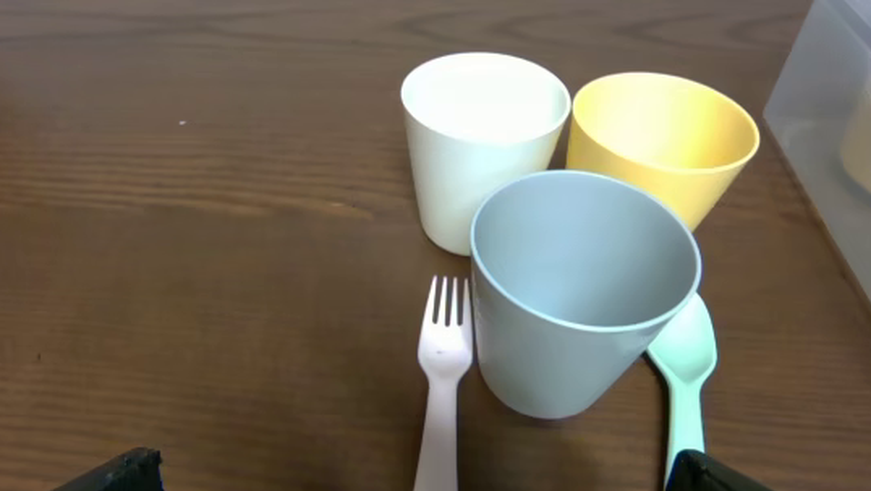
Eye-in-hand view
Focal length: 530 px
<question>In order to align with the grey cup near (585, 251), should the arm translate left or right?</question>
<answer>Right, judging by the image.</answer>
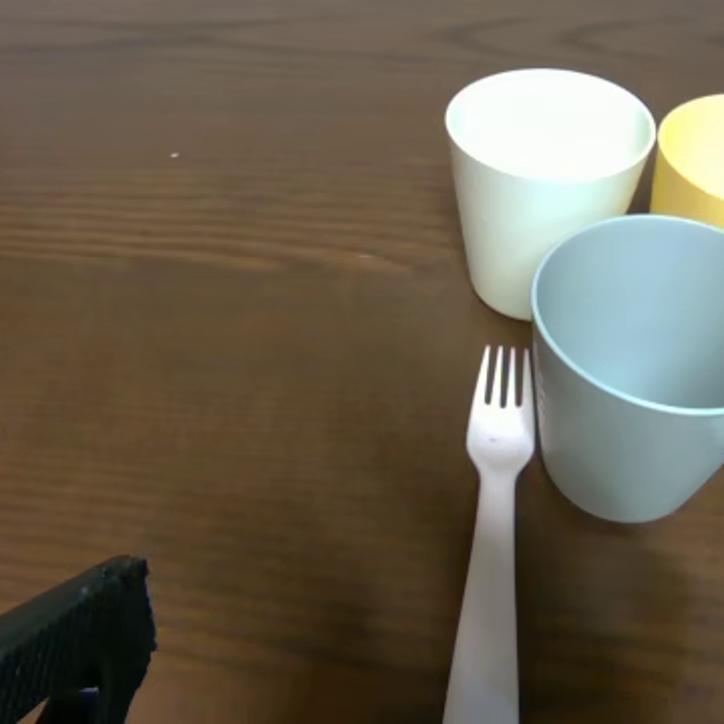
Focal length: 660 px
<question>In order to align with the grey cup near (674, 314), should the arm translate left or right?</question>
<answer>Right, judging by the image.</answer>
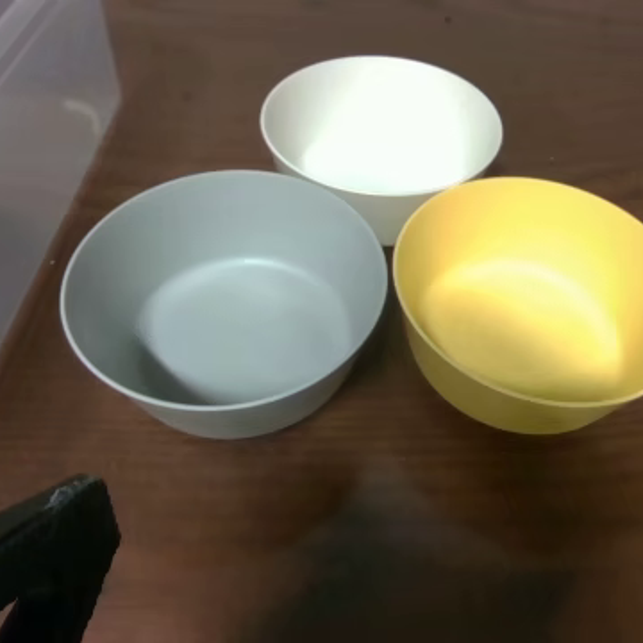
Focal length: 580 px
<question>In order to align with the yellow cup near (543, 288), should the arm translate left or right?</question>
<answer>Right, judging by the image.</answer>
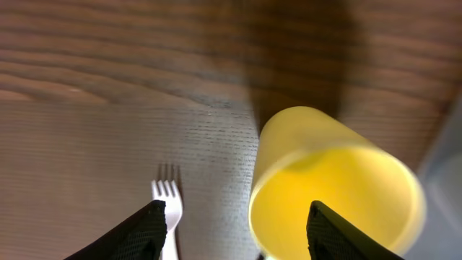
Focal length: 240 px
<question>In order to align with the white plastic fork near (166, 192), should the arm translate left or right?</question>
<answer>Left, judging by the image.</answer>
